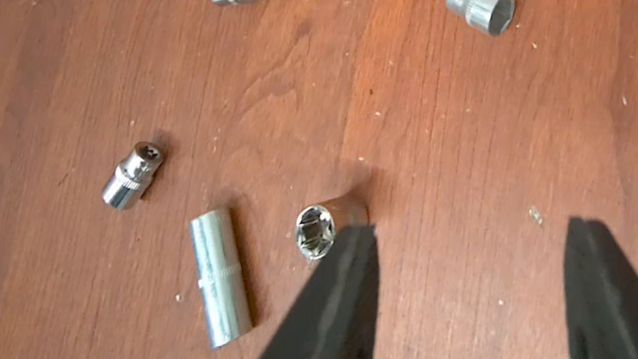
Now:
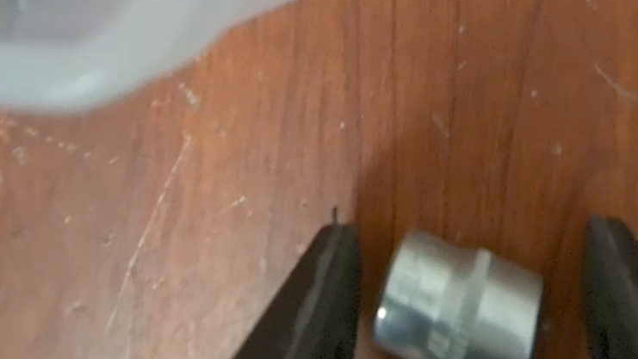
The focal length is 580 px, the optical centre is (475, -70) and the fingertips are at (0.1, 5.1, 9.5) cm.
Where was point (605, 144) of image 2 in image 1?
out of view
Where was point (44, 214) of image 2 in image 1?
out of view
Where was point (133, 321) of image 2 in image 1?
[366, 11]
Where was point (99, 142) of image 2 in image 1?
out of view
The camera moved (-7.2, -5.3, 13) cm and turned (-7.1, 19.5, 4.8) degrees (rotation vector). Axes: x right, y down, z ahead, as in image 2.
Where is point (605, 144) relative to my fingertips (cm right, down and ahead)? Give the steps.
In image 1: out of view, so can't triangulate
Depth by eye: about 9.9 cm
Right of the camera: about 2.2 cm
Down from the camera: about 3.4 cm
Offset = (right, down, depth) - fingertips = (2.2, 3.4, 9.9) - (0.1, 5.1, 9.5) = (2.1, -1.7, 0.4) cm
If I closed now, would that point be between the fingertips? maybe
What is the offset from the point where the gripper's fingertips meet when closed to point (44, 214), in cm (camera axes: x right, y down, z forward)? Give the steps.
In image 1: out of view, so can't triangulate
Depth by eye: about 10.4 cm
Right of the camera: about -7.7 cm
Down from the camera: about 4.8 cm
Offset = (right, down, depth) - fingertips = (-7.7, 4.8, 10.4) - (0.1, 5.1, 9.5) = (-7.8, -0.3, 0.9) cm
If I closed now, would that point be between the fingertips? no
